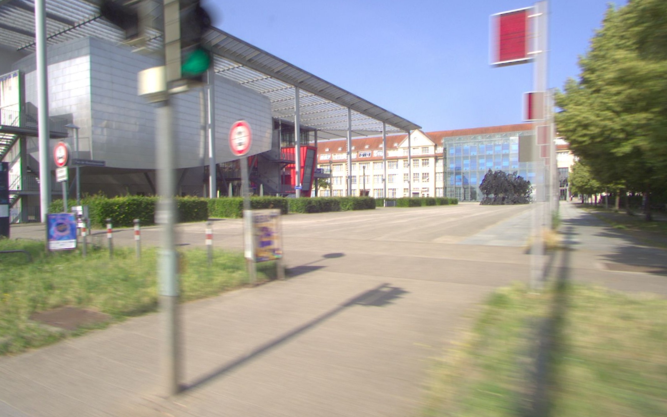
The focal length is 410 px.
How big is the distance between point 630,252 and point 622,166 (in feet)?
43.0

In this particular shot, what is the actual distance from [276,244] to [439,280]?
2.95 metres

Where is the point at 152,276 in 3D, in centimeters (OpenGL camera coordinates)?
(-338, -122, -747)

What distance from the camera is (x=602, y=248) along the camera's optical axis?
10.9m

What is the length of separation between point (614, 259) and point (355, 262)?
5.64 meters

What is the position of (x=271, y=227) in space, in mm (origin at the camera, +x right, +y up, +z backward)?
(-1109, -324, -7218)

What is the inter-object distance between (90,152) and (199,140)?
36.1ft

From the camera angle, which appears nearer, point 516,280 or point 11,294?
point 11,294

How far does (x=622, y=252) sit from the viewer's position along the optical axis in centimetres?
1016

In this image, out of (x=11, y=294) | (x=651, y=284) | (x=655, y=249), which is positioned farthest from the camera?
(x=655, y=249)

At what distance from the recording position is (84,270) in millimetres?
8068

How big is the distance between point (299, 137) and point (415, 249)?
1794 inches

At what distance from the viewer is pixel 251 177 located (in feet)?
185

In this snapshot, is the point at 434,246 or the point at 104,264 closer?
the point at 104,264

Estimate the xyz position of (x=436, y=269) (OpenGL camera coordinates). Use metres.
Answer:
(2.07, -1.19, -8.40)

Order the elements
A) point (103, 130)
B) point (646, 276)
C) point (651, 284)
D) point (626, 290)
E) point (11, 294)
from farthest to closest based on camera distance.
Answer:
point (103, 130) → point (646, 276) → point (651, 284) → point (626, 290) → point (11, 294)

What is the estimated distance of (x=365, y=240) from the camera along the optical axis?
1326 centimetres

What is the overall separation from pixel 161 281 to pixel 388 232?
10.8 meters

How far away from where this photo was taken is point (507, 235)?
14.9 m

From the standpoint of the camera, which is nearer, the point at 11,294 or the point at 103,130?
the point at 11,294

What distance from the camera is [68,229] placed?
9912mm

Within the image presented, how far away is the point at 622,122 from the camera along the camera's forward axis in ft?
48.2

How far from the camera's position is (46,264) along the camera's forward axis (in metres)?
8.81
